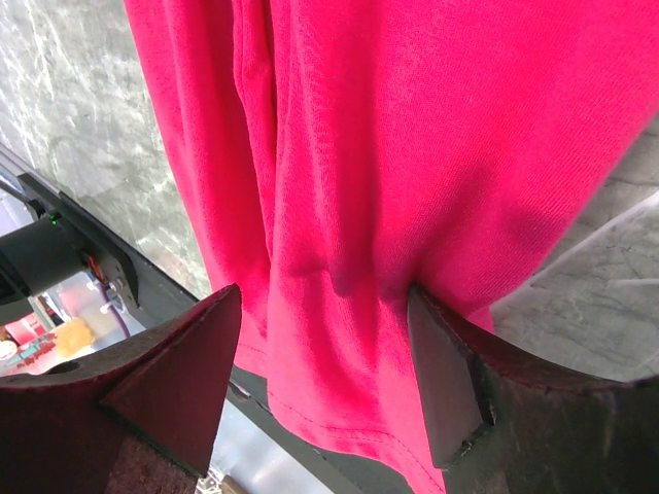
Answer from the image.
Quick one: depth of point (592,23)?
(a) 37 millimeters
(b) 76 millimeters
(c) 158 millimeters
b
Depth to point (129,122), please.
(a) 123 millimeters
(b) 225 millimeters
b
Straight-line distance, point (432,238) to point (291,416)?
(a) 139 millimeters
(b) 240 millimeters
a
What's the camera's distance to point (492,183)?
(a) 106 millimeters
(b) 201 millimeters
a
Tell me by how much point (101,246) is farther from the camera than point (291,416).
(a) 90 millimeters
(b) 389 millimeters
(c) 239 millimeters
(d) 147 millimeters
d
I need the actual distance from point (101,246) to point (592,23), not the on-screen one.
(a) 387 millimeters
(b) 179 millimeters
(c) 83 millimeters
a
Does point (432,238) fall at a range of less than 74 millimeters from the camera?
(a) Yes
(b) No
b
